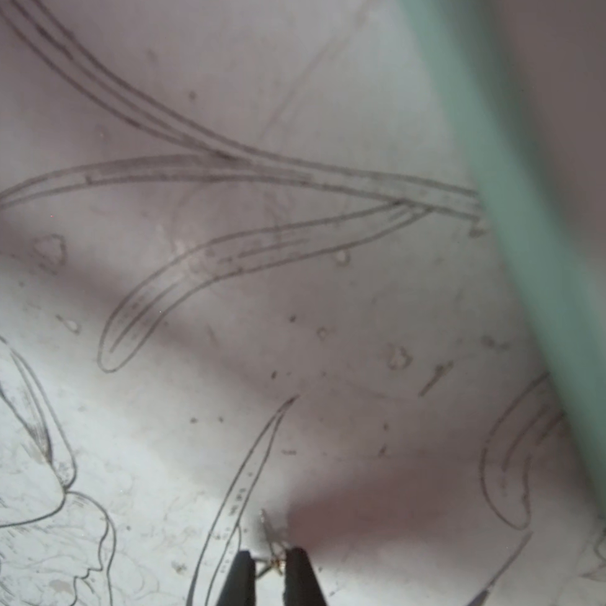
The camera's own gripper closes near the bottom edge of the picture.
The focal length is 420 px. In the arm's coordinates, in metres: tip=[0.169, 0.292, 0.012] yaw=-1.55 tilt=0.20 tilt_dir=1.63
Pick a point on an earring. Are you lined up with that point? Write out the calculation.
Earring: at (273, 550)
Going straight down, the gripper lands at: (276, 547)
Offset right in the image: about -0.001 m
Offset up in the image: about -0.001 m
Image right, in the arm's axes = (cos(yaw), sin(yaw)) = (cos(-1.55), sin(-1.55)) = (0.021, -1.000)
Image up, in the arm's axes = (-sin(yaw), cos(yaw)) = (1.000, 0.021)
Move = offset right * image right + offset up * image up = -0.001 * (0.021, -1.000) + (-0.001) * (1.000, 0.021) = (-0.001, 0.001) m
Goal = tip + move = (0.169, 0.292) + (-0.001, 0.001) = (0.168, 0.293) m
Length of the move = sqrt((-0.001)^2 + 0.001^2) = 0.001 m
Lined up (within 0.02 m)? 0.001 < 0.02, so yes
